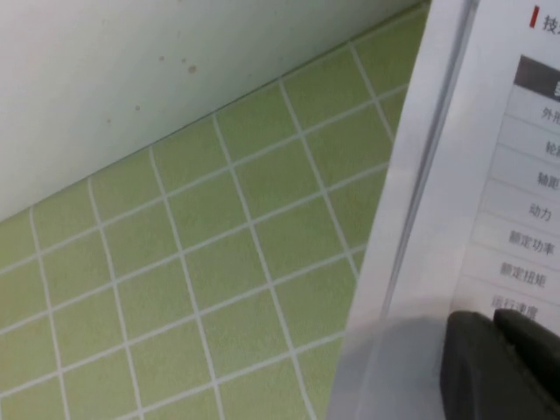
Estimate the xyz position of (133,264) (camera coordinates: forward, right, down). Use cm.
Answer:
(33.8, -9.1, 3.0)

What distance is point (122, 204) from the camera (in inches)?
13.90

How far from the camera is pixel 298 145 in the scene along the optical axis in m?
0.332

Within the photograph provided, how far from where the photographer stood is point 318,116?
334 mm

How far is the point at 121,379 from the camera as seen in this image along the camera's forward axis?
12.49 inches

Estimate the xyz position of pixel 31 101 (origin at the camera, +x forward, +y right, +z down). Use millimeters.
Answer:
(276, -126, -61)

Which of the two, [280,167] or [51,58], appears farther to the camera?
[280,167]

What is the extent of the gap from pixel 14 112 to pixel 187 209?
11.2 centimetres

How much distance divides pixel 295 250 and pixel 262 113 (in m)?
0.095

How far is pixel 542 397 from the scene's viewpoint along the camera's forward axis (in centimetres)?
6.5

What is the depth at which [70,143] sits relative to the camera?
32.1cm

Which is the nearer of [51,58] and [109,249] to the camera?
[51,58]

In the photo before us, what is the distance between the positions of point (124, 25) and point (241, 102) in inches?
4.31

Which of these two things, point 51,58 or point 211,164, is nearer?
point 51,58

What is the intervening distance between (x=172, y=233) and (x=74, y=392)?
0.368 feet

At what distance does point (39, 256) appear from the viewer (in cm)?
35.8

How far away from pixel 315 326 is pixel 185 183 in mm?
126

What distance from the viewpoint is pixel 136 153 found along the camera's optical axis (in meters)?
0.360

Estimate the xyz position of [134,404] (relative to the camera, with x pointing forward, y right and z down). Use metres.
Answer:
(0.311, -0.083, 0.109)

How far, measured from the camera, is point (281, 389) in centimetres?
29.2

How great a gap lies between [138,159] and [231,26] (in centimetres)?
12.0
